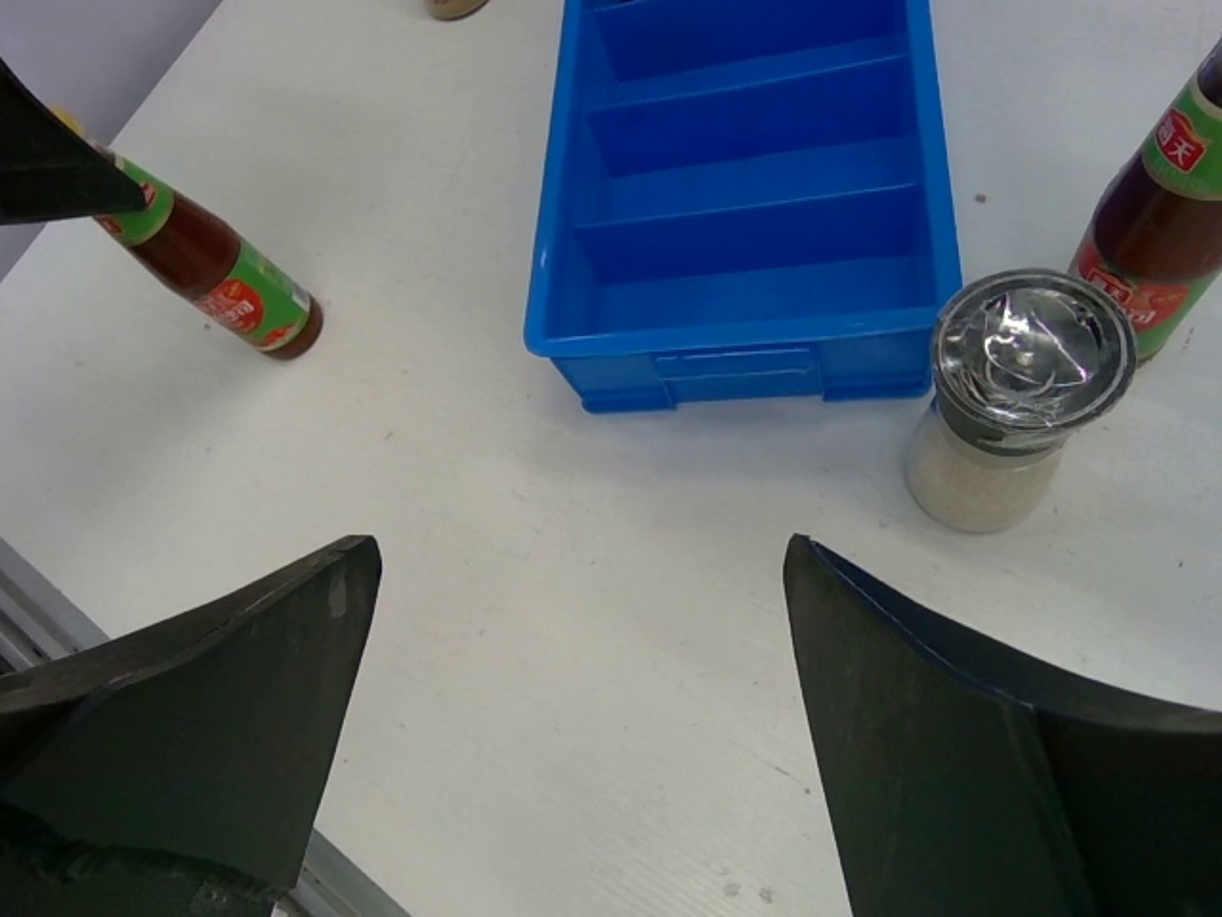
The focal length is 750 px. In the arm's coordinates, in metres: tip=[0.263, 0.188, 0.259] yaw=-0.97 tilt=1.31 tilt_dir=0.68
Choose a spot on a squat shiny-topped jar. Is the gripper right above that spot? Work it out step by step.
Squat shiny-topped jar: pixel (1003, 411)
Spot straight below the gripper: (739, 694)
Offset right in the image ≈ 0.109 m
Offset up in the image ≈ 0.072 m
Image right, in the arm's axes = (cos(yaw), sin(yaw)) = (cos(-0.97), sin(-0.97)) = (0.565, -0.825)
Image up, in the arm's axes = (-sin(yaw), cos(yaw)) = (0.825, 0.565)
Move = offset right · image right + offset up · image up = 0.109 · (0.565, -0.825) + 0.072 · (0.825, 0.565) = (0.121, -0.049) m
New position = tip + move = (0.263, 0.188) + (0.121, -0.049) = (0.384, 0.139) m
Length of the move = √(0.121² + (-0.049)²) = 0.131 m
Lined up (within 0.02 m)? 0.131 ≥ 0.02, so no
